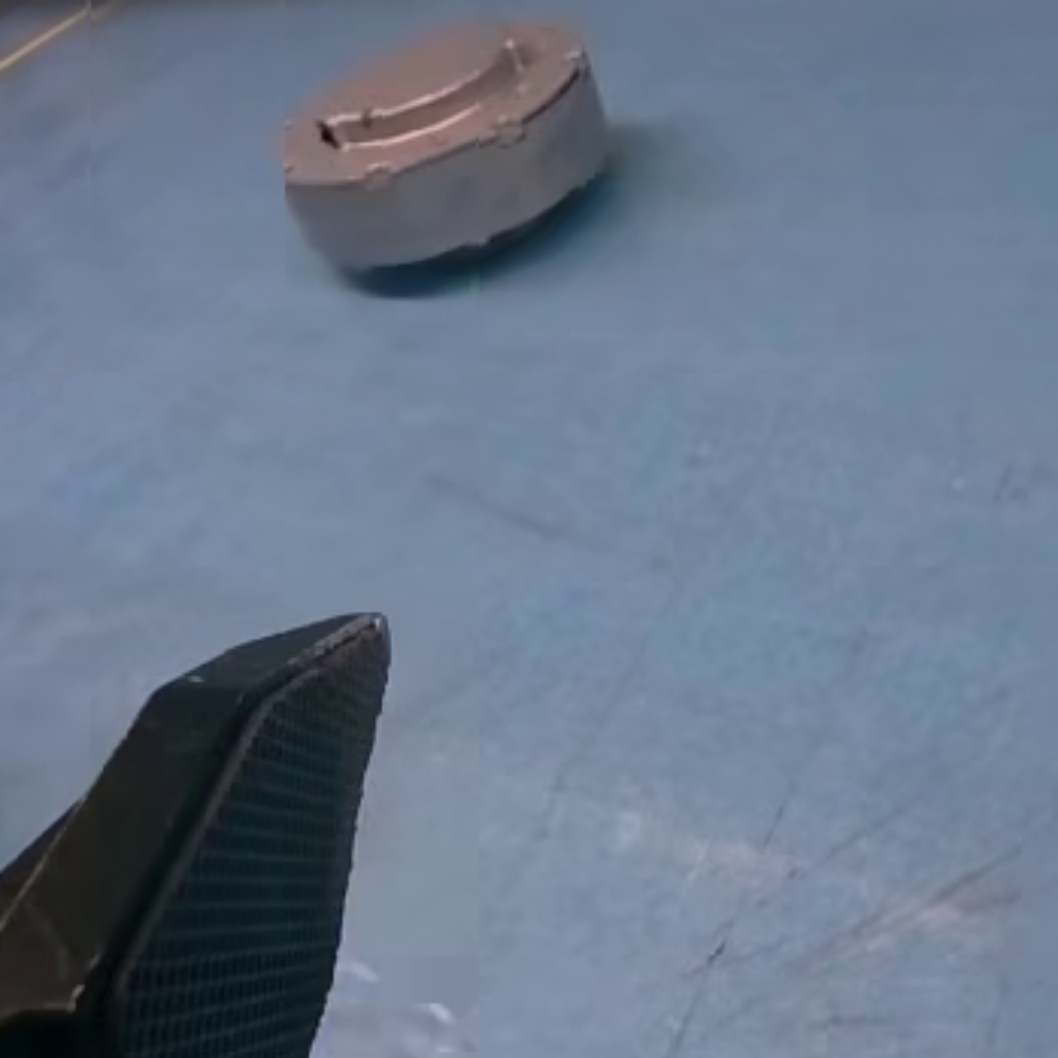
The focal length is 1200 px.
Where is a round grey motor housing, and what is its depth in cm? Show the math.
Location: (425, 156)
Endpoints: (290, 196), (597, 94)
Size in pixels = √((597 - 290)² + (196 - 94)²) = 324 px
Actual size ≈ 9.5 cm
Distance from the camera = focal length × actual size / size in pixels = 1200 × 9.5 / 324 = 35.2 cm
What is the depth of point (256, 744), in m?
0.08
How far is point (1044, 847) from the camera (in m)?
0.18
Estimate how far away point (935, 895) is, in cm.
18.1
